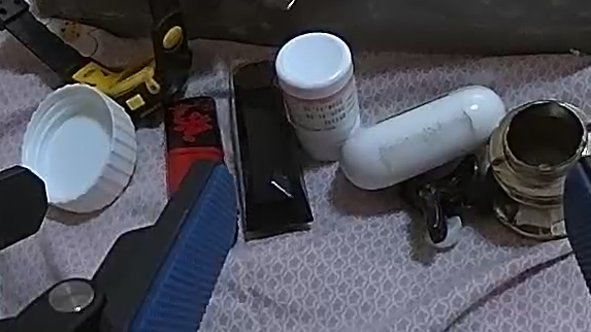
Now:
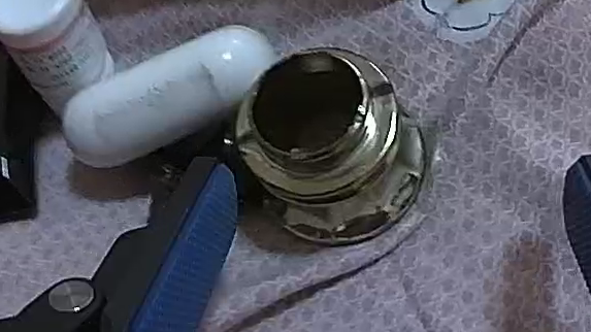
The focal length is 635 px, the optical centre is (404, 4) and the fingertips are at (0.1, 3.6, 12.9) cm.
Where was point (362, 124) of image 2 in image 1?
[582, 150]
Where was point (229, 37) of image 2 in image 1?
[473, 93]
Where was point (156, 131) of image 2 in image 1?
[426, 160]
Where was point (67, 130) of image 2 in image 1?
[349, 161]
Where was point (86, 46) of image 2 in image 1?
[352, 99]
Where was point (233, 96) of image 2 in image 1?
[484, 133]
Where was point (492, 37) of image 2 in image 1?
out of view
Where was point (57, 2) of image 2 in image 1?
[340, 66]
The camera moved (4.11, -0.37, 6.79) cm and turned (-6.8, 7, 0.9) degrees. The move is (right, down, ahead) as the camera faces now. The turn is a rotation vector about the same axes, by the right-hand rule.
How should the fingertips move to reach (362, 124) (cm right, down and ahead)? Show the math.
Same point in image 1: (582, 150)
Lens distortion: too large to triangulate
Estimated depth ~ 12.8 cm
Right of the camera = (x - centre x) * depth / focal length = (362 - 404) * 12.8 / 635 = -0.8 cm
Down from the camera = (y - centre y) * depth / focal length = (124 - 4) * 12.8 / 635 = 2.4 cm
Offset = (right, down, depth) - fingertips = (-0.8, 2.4, 12.8) - (0.1, 3.6, 12.9) = (-0.9, -1.2, -0.1) cm
Between the fingers? maybe
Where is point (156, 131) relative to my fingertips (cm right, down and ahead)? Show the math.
Same point in image 1: (426, 160)
Lens distortion: too large to triangulate
Estimated depth ~ 14.0 cm
Right of the camera ~ -5.9 cm
Down from the camera ~ 3.0 cm
Offset = (right, down, depth) - fingertips = (-5.9, 3.0, 14.0) - (0.1, 3.6, 12.9) = (-6.0, -0.6, 1.1) cm
Between the fingers? no
